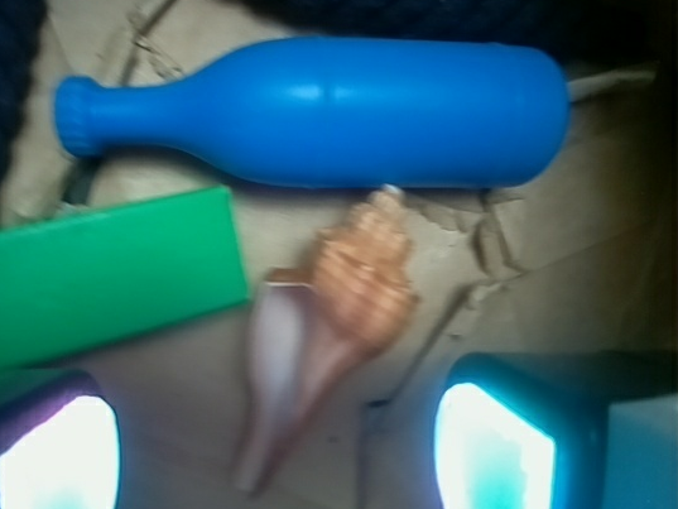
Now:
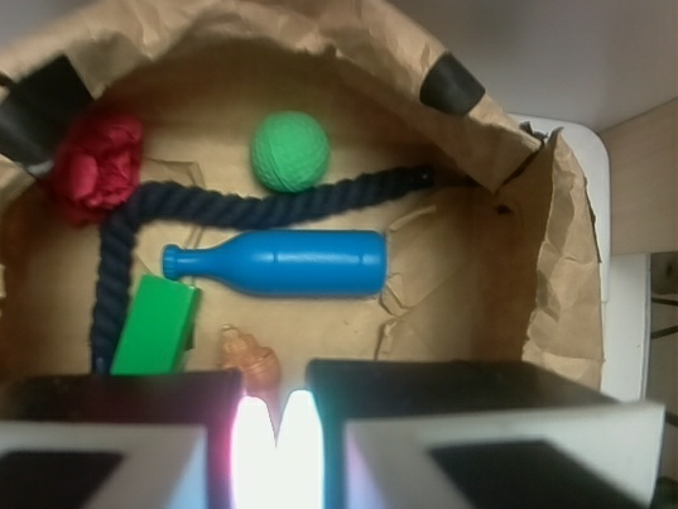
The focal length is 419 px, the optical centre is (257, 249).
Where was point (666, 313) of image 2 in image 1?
out of view
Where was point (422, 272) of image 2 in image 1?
[565, 212]
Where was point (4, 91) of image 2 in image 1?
out of view
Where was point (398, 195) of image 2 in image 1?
[572, 48]
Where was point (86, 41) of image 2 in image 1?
out of view
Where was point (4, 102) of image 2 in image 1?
out of view
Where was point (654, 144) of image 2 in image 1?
out of view
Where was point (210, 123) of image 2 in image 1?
out of view
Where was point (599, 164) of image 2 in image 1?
out of view
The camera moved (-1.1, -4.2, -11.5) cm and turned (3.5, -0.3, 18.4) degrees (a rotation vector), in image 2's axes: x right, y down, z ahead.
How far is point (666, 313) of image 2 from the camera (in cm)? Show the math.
Same point in image 1: out of view, so can't triangulate
Depth ≈ 23.5 cm
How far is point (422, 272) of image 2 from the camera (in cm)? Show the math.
Same point in image 1: (565, 212)
Lens distortion: too large to triangulate
Depth ≈ 22.5 cm
